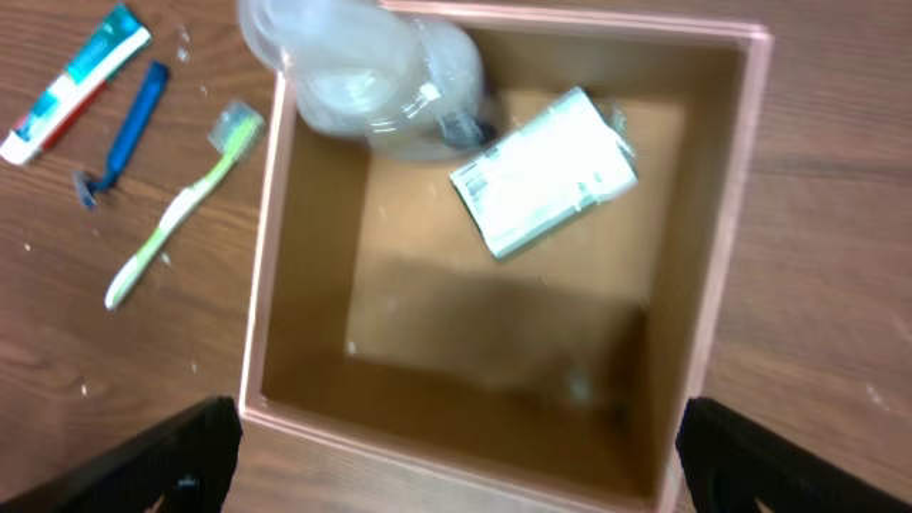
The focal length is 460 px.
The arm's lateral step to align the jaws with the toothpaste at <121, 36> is 24 cm to the left.
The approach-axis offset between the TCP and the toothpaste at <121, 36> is 29 cm.
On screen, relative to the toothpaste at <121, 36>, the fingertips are lower.
